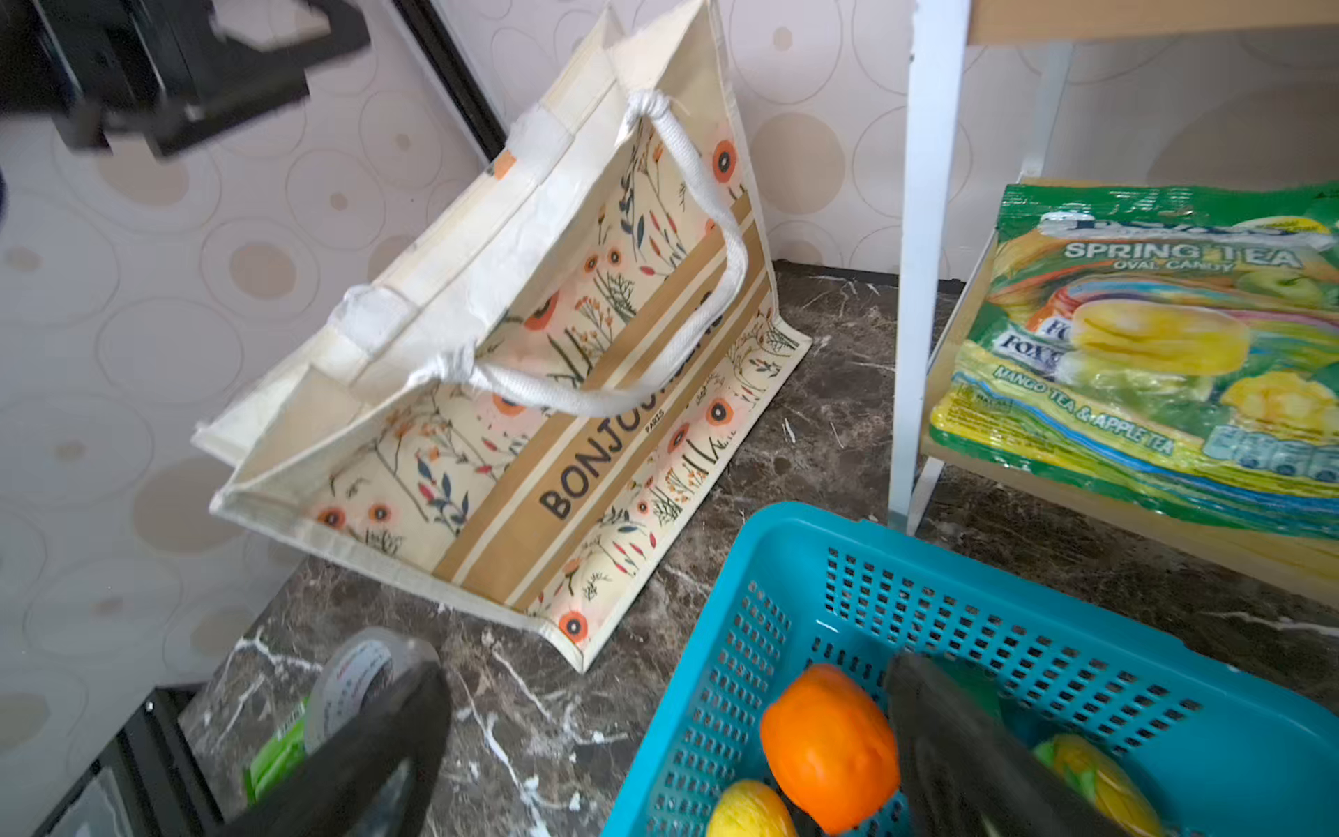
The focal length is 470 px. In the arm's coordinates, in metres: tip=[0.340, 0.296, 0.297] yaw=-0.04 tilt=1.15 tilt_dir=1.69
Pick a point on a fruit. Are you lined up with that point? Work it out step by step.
Fruit: at (830, 745)
Where the gripper would land if lowered straight down: (792, 754)
Gap right in the image ≈ 0.020 m
Gap up in the image ≈ 0.003 m
Image right, in the arm's axes = (cos(yaw), sin(yaw)) = (cos(-0.04), sin(-0.04)) = (0.999, -0.040)
Image up, in the arm's axes = (-sin(yaw), cos(yaw)) = (0.040, 0.999)
Move = gap right * image right + gap up * image up = 0.020 * (0.999, -0.040) + 0.003 * (0.040, 0.999) = (0.020, 0.002) m
Goal = tip + move = (0.340, 0.296) + (0.020, 0.002) = (0.360, 0.298) m
Distance to move = sqrt(0.020^2 + 0.002^2) = 0.02010 m
Lined up (within 0.02 m)? 0.02010 >= 0.02, so no
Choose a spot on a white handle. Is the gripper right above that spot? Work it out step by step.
White handle: at (453, 367)
Where the gripper would land if lowered straight down: (792, 754)
Gap right in the image ≈ -0.112 m
Gap up in the image ≈ 0.134 m
Image right, in the arm's axes = (cos(yaw), sin(yaw)) = (cos(-0.04), sin(-0.04)) = (0.999, -0.040)
Image up, in the arm's axes = (-sin(yaw), cos(yaw)) = (0.040, 0.999)
Move = gap right * image right + gap up * image up = -0.112 * (0.999, -0.040) + 0.134 * (0.040, 0.999) = (-0.107, 0.138) m
Goal = tip + move = (0.340, 0.296) + (-0.107, 0.138) = (0.233, 0.434) m
Distance to move = sqrt((-0.107)^2 + 0.138^2) = 0.175 m
Lined up (within 0.02 m)? 0.175 >= 0.02, so no
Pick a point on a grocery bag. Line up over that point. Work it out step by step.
Grocery bag: at (490, 443)
Where the gripper would land if lowered straight down: (792, 754)
Gap right in the image ≈ -0.141 m
Gap up in the image ≈ 0.142 m
Image right, in the arm's axes = (cos(yaw), sin(yaw)) = (cos(-0.04), sin(-0.04)) = (0.999, -0.040)
Image up, in the arm's axes = (-sin(yaw), cos(yaw)) = (0.040, 0.999)
Move = gap right * image right + gap up * image up = -0.141 * (0.999, -0.040) + 0.142 * (0.040, 0.999) = (-0.135, 0.147) m
Goal = tip + move = (0.340, 0.296) + (-0.135, 0.147) = (0.205, 0.443) m
Distance to move = sqrt((-0.135)^2 + 0.147^2) = 0.200 m
Lined up before moving (within 0.02 m)? 0.200 >= 0.02, so no
